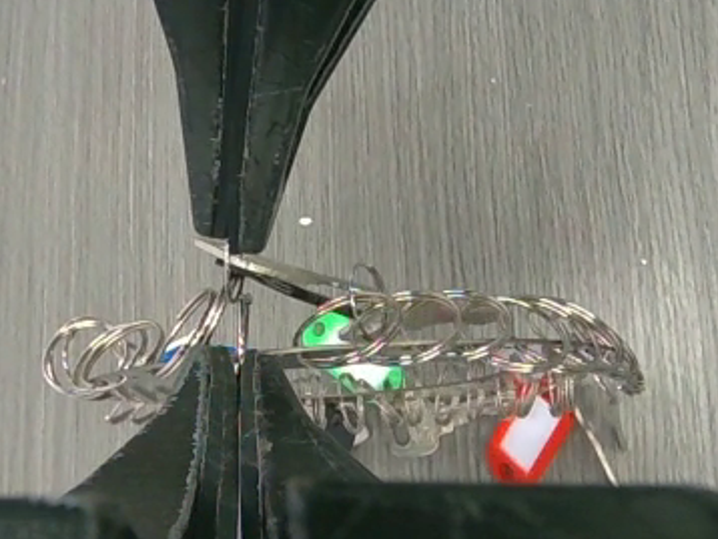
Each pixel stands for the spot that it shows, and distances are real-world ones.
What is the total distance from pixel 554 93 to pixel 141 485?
0.274m

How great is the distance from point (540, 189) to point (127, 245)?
191 mm

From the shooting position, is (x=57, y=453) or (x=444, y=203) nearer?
(x=444, y=203)

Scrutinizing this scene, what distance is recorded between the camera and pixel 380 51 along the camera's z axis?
346 mm

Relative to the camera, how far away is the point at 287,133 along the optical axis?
12.0 centimetres

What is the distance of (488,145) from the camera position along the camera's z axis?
0.324 m

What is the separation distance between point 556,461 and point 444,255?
88mm

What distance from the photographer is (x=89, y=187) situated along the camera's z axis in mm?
386

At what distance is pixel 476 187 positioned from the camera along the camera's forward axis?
322mm

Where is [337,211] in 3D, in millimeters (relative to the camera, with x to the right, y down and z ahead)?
(-10, -25, 340)

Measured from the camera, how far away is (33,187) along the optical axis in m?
0.398

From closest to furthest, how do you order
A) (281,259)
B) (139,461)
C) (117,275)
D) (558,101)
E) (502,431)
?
(139,461) < (502,431) < (558,101) < (281,259) < (117,275)

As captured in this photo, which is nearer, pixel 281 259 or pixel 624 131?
pixel 624 131

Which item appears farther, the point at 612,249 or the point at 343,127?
the point at 343,127

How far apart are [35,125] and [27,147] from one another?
1.3 cm

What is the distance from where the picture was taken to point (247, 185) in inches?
5.08

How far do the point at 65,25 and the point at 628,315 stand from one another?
0.316m

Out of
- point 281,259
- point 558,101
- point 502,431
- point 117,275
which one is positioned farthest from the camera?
point 117,275

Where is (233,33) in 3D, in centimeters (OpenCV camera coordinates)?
(-1.7, -3.3, 10.8)

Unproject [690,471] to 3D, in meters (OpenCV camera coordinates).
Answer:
(0.111, 0.069, 0.281)

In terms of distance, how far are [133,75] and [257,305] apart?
142 millimetres

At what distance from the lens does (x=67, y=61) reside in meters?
0.405

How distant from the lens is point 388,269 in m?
0.328
